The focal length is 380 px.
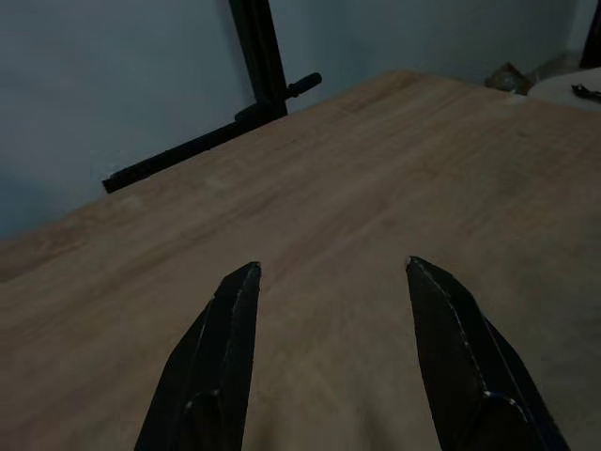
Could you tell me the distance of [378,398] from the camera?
8.45 inches

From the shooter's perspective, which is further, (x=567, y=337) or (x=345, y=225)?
(x=345, y=225)

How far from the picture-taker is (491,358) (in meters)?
0.071

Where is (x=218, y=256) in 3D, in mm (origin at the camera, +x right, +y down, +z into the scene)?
(-71, 27, 325)

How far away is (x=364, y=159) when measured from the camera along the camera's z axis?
16.04 inches

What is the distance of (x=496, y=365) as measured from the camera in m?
0.070

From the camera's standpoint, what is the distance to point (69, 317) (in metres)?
0.298

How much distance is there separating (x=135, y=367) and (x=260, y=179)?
0.218 meters

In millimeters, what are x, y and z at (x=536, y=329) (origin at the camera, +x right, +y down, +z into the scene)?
(141, 63, 231)

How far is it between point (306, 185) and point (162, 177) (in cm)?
17.7

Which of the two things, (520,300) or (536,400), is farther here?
(520,300)

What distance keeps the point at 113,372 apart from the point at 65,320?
0.074 meters

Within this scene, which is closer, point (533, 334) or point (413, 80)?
point (533, 334)

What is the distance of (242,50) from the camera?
32.49 inches

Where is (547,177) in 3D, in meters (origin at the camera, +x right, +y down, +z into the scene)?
(0.216, -0.042, 0.340)

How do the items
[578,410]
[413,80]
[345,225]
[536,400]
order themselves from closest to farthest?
[536,400] → [578,410] → [345,225] → [413,80]

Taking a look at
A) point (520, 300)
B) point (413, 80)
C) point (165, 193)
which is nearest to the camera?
point (520, 300)

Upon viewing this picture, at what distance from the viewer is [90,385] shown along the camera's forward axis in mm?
249

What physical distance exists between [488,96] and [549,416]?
1.632ft

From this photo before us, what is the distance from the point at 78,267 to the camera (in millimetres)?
341

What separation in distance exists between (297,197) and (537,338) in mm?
225

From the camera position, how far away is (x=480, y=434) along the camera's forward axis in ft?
0.228

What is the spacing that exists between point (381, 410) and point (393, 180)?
219 millimetres
